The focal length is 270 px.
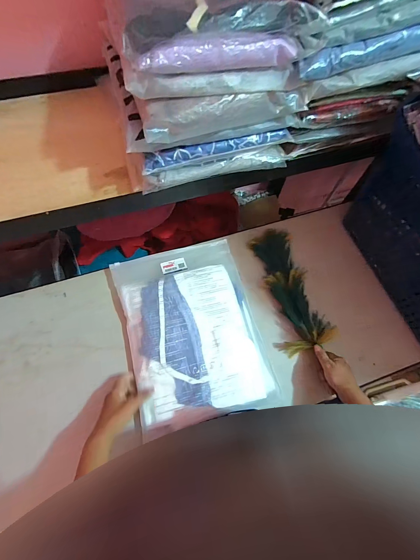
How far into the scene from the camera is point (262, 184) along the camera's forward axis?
1.257 metres

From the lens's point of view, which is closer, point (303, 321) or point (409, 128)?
point (409, 128)

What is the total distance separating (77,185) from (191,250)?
29.0 centimetres

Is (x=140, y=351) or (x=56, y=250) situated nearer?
(x=140, y=351)

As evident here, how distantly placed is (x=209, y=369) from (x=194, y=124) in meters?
0.450

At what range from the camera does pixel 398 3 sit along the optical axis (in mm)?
371

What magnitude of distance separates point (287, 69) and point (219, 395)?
1.922 ft

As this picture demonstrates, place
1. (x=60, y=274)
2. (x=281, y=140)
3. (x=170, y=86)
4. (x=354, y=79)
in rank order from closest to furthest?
(x=170, y=86) → (x=354, y=79) → (x=281, y=140) → (x=60, y=274)

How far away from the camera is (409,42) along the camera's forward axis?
1.351ft

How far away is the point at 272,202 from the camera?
4.038 ft

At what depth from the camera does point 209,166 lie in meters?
0.505

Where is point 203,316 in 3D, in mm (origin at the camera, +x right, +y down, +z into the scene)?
(-14, 82, 592)

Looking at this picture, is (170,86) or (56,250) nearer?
(170,86)

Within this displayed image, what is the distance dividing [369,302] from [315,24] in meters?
0.593

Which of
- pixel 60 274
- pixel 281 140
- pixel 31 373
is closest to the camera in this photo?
pixel 281 140

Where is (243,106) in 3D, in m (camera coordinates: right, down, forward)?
(0.054, -0.278, 0.425)

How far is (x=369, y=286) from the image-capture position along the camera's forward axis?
691 millimetres

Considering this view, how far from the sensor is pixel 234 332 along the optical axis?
1.941ft

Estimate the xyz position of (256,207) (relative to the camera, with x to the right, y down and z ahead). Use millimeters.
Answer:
(214, -338, 1230)

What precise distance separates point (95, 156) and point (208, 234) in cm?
48.5

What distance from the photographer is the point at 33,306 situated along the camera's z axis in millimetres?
614

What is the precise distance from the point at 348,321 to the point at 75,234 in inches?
36.60

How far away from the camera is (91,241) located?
89.7 cm
